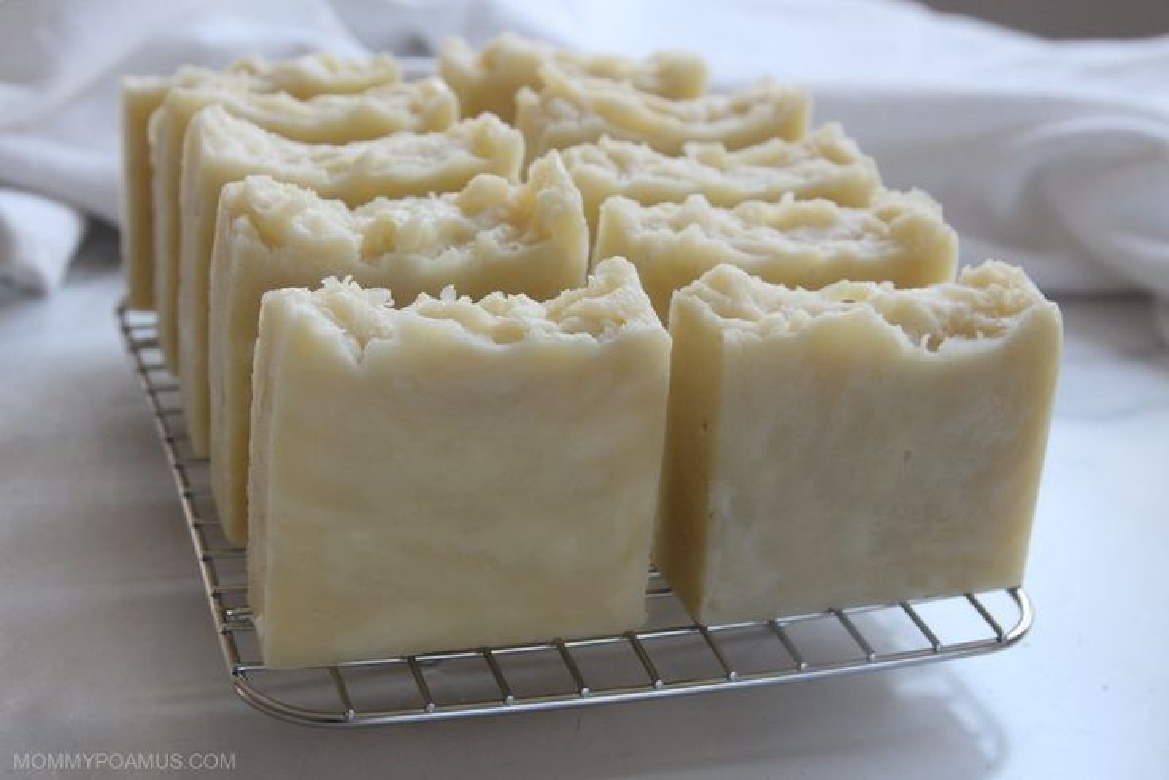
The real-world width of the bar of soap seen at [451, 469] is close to 0.073m.
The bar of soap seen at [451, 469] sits 0.510m from the camera.
